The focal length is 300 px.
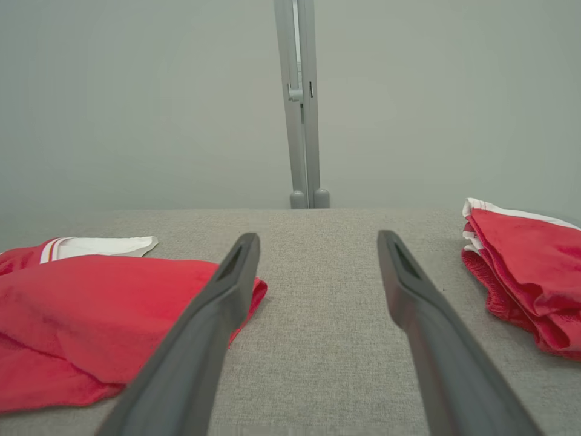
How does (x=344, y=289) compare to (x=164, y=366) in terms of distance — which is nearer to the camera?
(x=164, y=366)

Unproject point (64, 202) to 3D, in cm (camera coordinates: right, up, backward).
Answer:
(-59.9, 4.1, -80.2)

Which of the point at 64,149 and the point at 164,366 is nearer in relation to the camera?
the point at 164,366

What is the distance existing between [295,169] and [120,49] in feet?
1.34

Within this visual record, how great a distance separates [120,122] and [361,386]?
0.69 metres

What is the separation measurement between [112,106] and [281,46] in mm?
380

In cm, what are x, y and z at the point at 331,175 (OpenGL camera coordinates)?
(9.7, 9.9, -69.0)

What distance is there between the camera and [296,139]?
0.63 meters

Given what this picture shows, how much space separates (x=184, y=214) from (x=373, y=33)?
1.511ft

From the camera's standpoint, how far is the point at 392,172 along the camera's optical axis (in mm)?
660

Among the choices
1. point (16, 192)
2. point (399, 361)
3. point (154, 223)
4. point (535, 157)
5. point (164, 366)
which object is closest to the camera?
point (164, 366)

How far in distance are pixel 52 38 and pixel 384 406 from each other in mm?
785

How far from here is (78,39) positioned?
557 mm

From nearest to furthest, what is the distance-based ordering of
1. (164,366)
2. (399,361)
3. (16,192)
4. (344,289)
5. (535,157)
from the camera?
(164,366)
(399,361)
(344,289)
(535,157)
(16,192)

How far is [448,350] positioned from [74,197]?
943mm

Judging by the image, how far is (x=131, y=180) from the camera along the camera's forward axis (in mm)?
736

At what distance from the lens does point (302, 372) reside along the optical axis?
22.6cm

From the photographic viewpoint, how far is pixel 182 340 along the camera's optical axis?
69 mm

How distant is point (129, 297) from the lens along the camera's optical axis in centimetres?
25.9

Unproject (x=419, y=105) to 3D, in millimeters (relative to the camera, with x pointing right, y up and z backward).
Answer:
(261, 227, -583)

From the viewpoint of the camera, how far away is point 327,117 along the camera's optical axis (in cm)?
62.2

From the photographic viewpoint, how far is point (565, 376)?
0.20 metres

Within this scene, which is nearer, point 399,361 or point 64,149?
point 399,361
